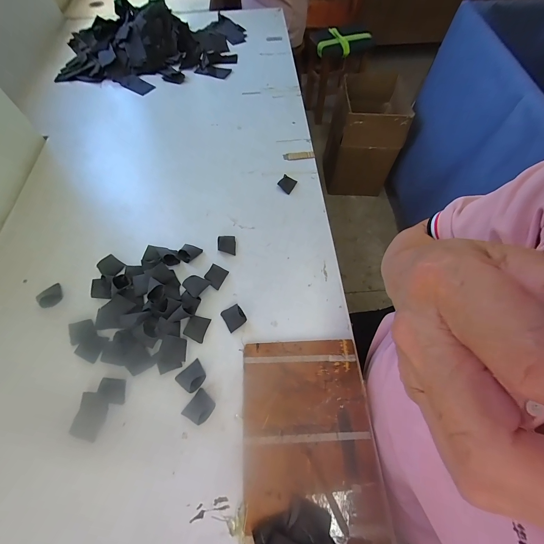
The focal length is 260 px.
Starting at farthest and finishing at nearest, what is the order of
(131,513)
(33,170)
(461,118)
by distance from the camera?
(461,118), (33,170), (131,513)

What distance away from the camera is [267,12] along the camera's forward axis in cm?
101.8

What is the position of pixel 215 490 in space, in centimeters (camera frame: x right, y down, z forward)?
(-7.7, 29.8, 35.4)

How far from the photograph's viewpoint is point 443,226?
0.264 m

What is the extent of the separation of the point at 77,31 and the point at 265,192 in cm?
106.7

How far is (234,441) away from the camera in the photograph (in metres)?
0.373

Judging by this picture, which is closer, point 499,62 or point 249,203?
point 249,203

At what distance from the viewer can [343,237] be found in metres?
1.529

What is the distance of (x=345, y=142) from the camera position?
1.310 m

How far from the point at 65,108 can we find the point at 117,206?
468 millimetres

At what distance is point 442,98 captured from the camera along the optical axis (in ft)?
3.984

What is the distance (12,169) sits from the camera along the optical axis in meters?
0.609

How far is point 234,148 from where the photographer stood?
68.0cm

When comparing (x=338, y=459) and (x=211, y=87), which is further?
(x=211, y=87)

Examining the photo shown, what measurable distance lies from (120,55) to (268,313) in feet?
3.149

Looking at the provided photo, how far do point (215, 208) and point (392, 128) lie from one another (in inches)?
43.50

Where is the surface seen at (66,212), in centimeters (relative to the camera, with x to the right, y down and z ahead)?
(-46.2, -13.3, 58.4)

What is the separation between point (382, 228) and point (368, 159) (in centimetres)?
41.1

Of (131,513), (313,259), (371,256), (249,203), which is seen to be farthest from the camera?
(371,256)

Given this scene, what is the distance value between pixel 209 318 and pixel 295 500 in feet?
0.932

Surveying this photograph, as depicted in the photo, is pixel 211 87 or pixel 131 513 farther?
pixel 211 87

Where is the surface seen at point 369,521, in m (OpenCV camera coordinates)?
(0.123, 0.317, 0.330)

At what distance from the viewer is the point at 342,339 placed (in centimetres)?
44.1
